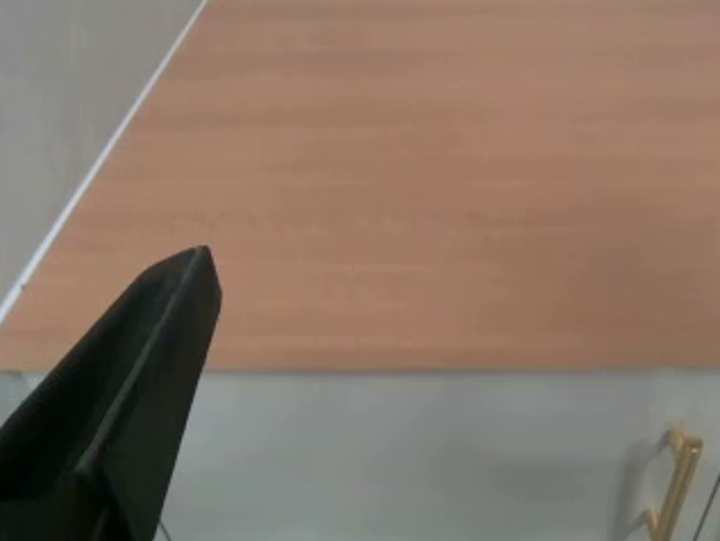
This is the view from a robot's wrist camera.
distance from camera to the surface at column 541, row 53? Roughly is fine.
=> About 648 millimeters.
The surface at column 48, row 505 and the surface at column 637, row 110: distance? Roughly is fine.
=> Roughly 562 millimeters.
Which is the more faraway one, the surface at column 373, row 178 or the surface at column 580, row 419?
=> the surface at column 373, row 178
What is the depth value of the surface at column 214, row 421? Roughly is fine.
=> Somewhere near 436 millimeters.
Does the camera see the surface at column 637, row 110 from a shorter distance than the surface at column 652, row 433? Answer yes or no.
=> no
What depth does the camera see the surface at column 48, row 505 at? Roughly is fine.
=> It's about 80 millimeters away.
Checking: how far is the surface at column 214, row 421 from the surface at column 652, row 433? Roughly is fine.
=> About 260 millimeters apart.
